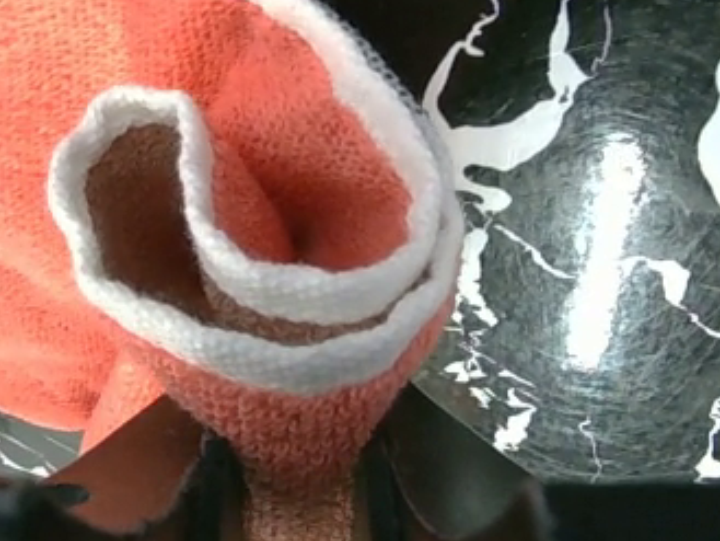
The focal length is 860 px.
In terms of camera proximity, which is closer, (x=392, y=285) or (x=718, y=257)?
(x=392, y=285)

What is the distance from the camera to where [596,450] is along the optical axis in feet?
0.606

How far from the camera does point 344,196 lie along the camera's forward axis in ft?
0.360

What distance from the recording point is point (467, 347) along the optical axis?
0.169 meters

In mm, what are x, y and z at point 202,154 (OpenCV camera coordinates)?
(-19, -14, 104)

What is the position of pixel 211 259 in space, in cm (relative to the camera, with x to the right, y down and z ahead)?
(-1.7, -0.1, 9.6)

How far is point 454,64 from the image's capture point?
0.118m

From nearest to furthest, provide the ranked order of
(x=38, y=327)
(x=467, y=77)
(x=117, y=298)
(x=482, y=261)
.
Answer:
1. (x=117, y=298)
2. (x=467, y=77)
3. (x=482, y=261)
4. (x=38, y=327)

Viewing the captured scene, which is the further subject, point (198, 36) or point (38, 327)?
point (38, 327)

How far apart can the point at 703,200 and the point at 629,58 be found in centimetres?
2.7

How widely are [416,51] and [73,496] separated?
7.5 centimetres

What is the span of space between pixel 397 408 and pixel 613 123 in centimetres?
5.0

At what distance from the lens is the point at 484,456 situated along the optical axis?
0.087m

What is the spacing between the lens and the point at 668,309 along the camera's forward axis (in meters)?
0.145

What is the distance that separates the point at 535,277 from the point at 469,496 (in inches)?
3.05

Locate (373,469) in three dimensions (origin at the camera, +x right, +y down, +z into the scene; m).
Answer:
(0.001, 0.019, 0.084)

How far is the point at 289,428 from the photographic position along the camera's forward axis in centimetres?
10.0

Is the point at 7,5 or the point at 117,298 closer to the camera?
the point at 117,298

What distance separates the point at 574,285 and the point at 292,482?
0.064 metres

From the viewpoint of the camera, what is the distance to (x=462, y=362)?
0.173 metres

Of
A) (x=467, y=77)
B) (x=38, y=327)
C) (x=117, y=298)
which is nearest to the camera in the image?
(x=117, y=298)

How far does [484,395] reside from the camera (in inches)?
7.09
